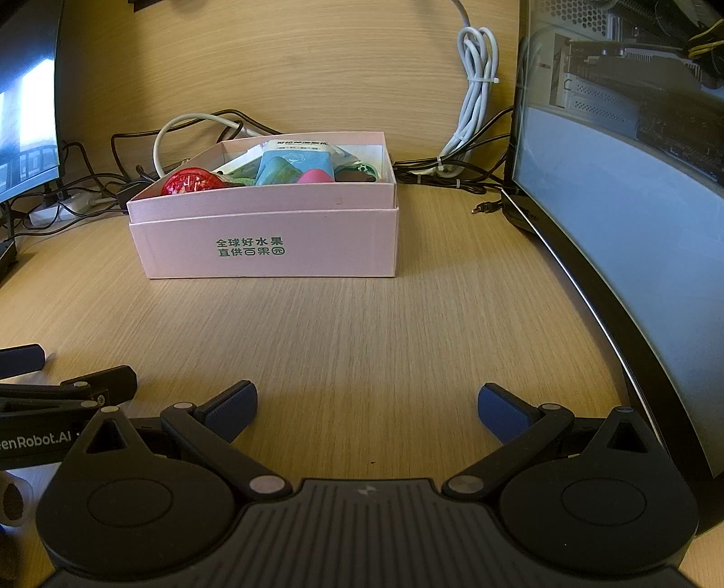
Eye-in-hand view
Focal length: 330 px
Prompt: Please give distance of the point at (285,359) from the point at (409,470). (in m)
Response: 0.090

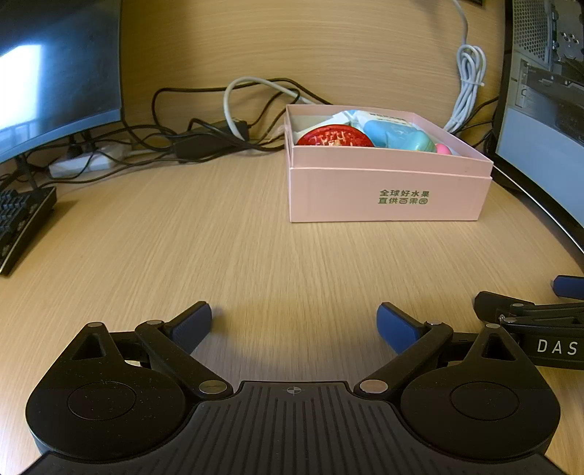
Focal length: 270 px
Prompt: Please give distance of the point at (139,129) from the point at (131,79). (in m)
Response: 0.091

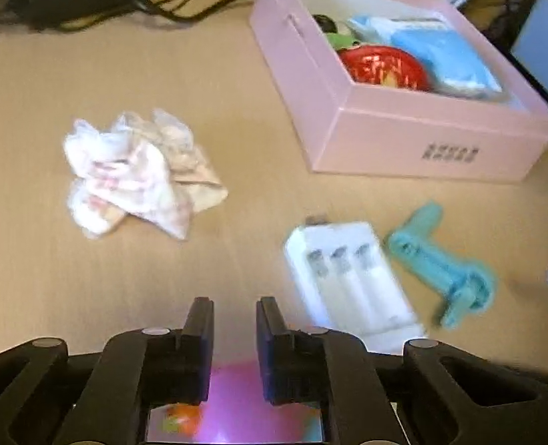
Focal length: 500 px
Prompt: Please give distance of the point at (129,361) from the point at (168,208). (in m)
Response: 0.156

